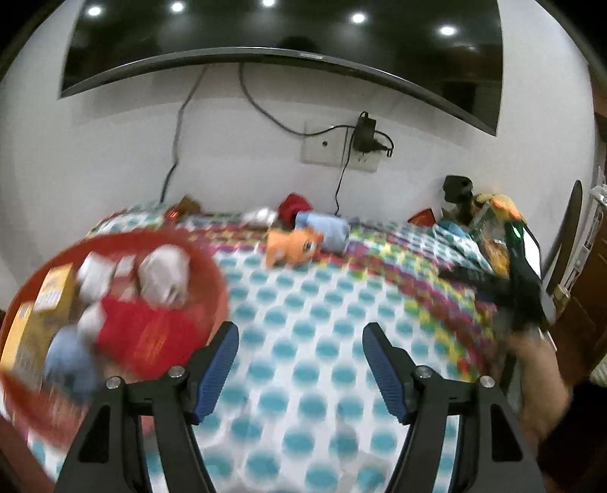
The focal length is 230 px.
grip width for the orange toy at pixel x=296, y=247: 48 mm
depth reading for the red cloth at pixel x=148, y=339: 142 mm
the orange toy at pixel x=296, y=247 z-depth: 310 mm
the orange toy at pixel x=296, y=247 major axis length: 68 mm
